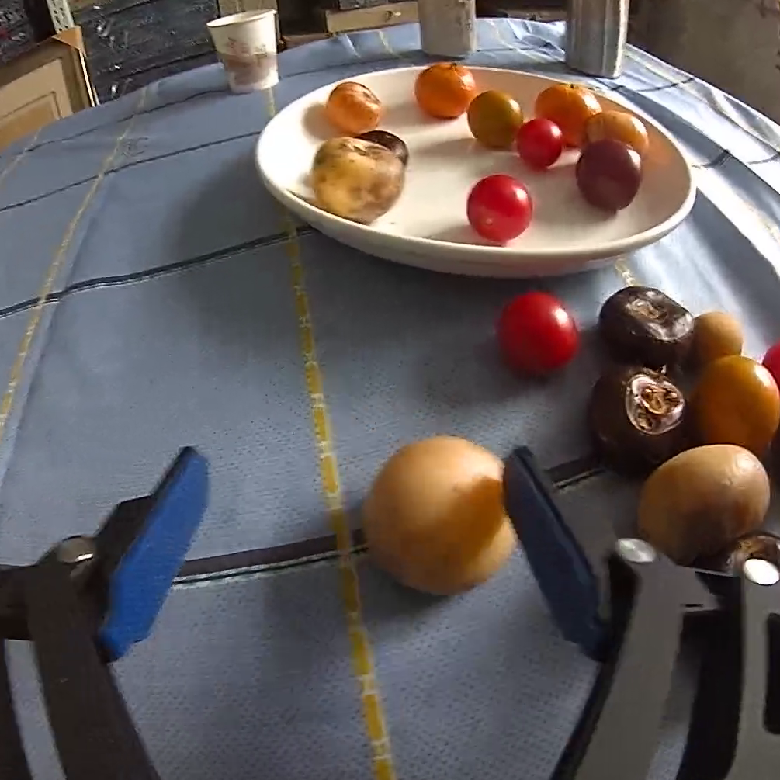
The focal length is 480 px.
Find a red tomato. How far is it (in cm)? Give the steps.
Pixel: (539, 338)
Endpoints: (518, 296), (554, 369)
Span in the image = √((554 - 518)² + (369 - 296)²) = 81 px
Actual span ≈ 2.9 cm
Distance = focal length × actual span / span in the image = 480 × 2.9 / 81 = 17.2 cm
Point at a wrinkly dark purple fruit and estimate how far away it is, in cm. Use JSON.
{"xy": [642, 324], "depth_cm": 15.5}
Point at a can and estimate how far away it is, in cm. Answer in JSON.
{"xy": [444, 5], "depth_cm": 42.3}
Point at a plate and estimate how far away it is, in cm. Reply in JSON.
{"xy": [564, 226], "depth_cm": 22.1}
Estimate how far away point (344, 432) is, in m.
0.166
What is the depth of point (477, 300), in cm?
20.3
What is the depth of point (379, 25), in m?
1.155
